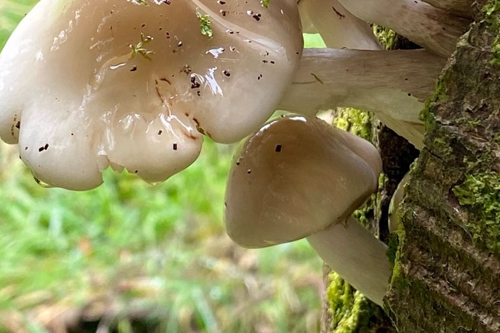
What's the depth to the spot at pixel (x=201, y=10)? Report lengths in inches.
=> approx. 10.4 inches
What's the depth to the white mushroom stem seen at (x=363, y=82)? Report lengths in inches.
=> approx. 11.1 inches
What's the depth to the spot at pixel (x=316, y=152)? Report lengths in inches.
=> approx. 11.9 inches
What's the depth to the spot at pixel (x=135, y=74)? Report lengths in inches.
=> approx. 10.2 inches
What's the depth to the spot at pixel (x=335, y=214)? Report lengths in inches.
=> approx. 11.9 inches
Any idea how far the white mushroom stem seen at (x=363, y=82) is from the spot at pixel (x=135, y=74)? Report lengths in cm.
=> approx. 5.5 centimeters
